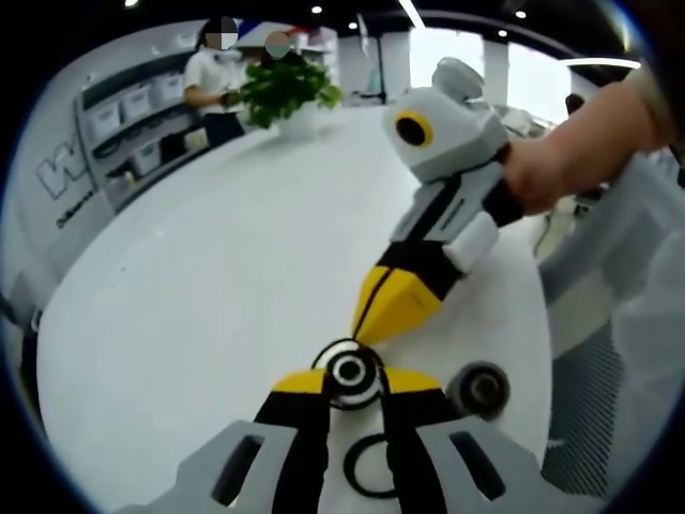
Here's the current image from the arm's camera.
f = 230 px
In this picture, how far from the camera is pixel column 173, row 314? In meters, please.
0.185 meters.
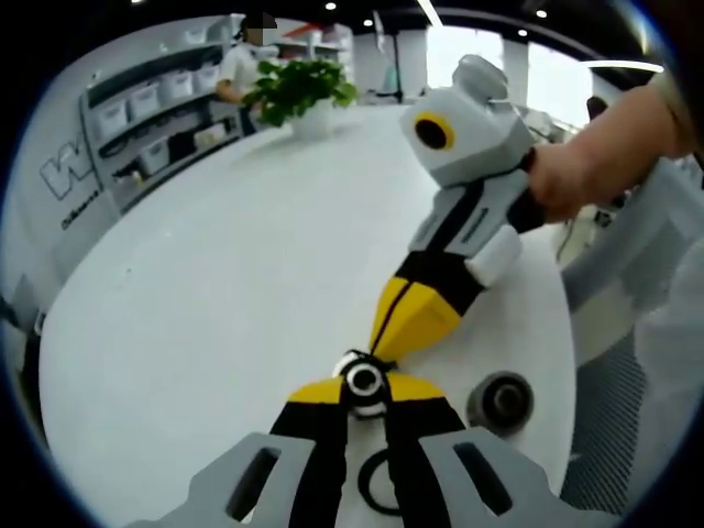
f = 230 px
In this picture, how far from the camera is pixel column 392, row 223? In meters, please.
0.258 meters.
